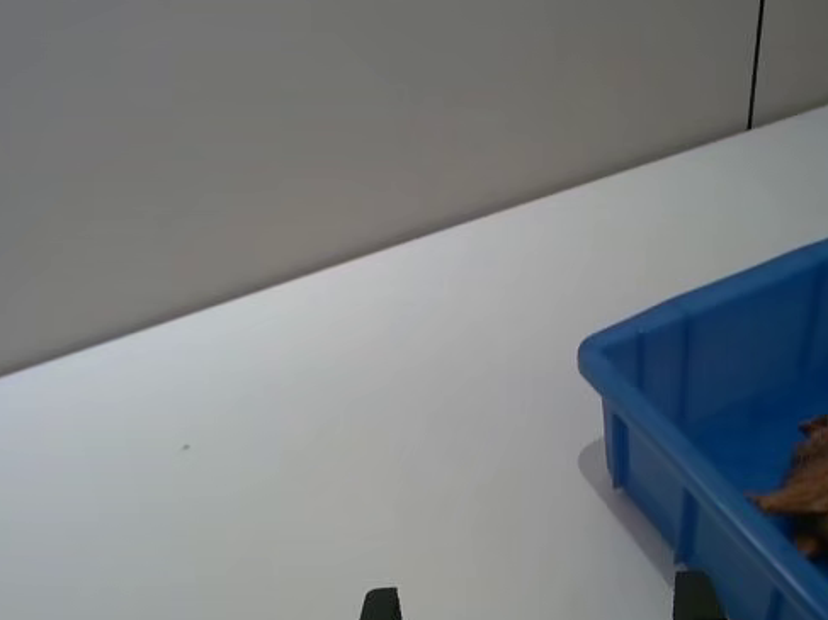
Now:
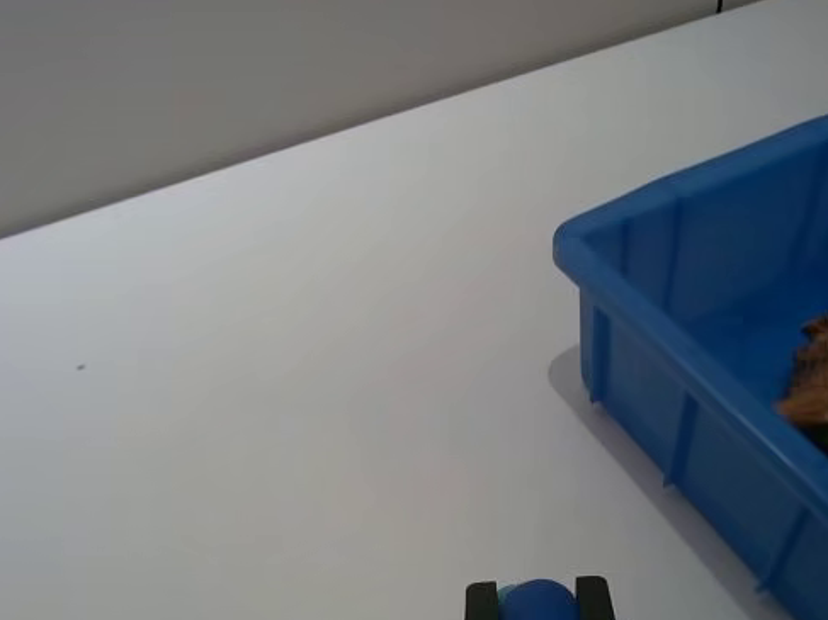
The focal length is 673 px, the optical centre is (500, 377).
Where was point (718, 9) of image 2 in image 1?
[748, 126]
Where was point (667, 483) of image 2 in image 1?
[677, 561]
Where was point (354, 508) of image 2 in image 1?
[408, 575]
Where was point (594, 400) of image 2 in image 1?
[616, 486]
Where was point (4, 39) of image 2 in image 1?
[142, 179]
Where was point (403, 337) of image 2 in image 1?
[454, 426]
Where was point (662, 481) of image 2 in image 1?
[672, 560]
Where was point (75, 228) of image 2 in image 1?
[182, 325]
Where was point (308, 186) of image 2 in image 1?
[376, 289]
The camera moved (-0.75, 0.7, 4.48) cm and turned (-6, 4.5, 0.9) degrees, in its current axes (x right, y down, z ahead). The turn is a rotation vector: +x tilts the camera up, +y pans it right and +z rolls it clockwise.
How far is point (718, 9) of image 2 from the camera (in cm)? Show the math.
Same point in image 1: (748, 126)
Lens distortion: small
Without the rotation = (748, 126) rotated by (6, -4.5, -0.9) degrees = (695, 46)
Parallax in y = 46 - 9 = 37 px
Pixels from centre = 46 - 377 = -331 px
Depth = (focal length * move down - pixels from centre * move ahead) / parallax = (673 * 0.7 - (-331) * 4.48) / 37 = (471.1 - (-1482.88)) / 37 = 1953.98 / 37 = 52.8 cm
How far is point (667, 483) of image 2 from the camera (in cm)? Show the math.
Same point in image 1: (677, 561)
Lens distortion: small
Without the rotation = (677, 561) rotated by (6, -4.5, -0.9) degrees = (620, 482)
Parallax in x = 620 - 667 = -47 px
Pixels from centre = 620 - 500 = 120 px
Depth = (focal length * move right - pixels from centre * move ahead) / parallax = (673 * (-0.75) - 120 * 4.48) / (-47) = (-504.75 - 537.6) / (-47) = -1042.35 / (-47) = 22.2 cm
